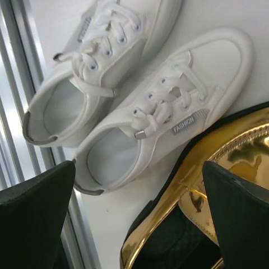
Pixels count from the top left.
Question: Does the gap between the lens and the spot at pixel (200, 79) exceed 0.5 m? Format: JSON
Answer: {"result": false}

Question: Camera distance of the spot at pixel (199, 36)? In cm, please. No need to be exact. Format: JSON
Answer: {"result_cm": 22}

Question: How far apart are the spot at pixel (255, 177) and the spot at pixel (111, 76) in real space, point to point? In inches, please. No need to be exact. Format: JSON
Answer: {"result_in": 7}

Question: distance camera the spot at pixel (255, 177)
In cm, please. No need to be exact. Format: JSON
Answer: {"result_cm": 22}

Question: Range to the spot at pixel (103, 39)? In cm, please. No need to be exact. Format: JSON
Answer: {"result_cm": 21}

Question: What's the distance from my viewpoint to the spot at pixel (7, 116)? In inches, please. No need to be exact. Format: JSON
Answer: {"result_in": 13}

